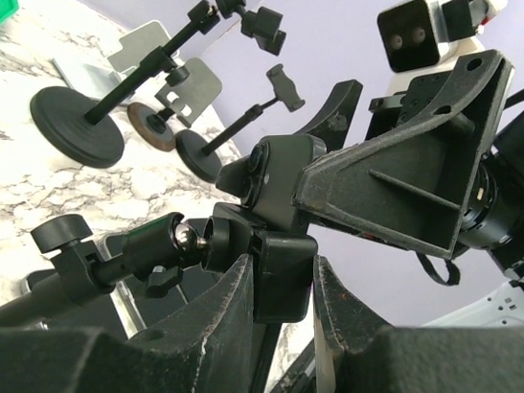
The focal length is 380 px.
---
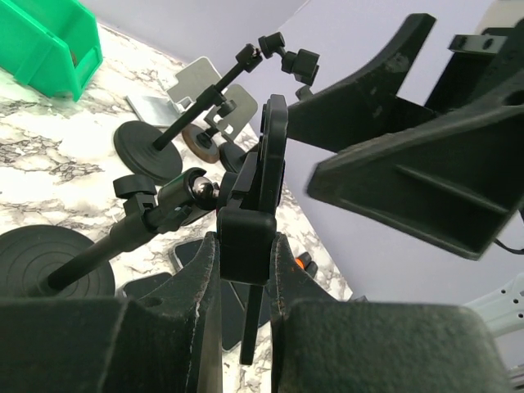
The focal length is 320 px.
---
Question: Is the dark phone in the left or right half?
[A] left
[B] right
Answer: [A] left

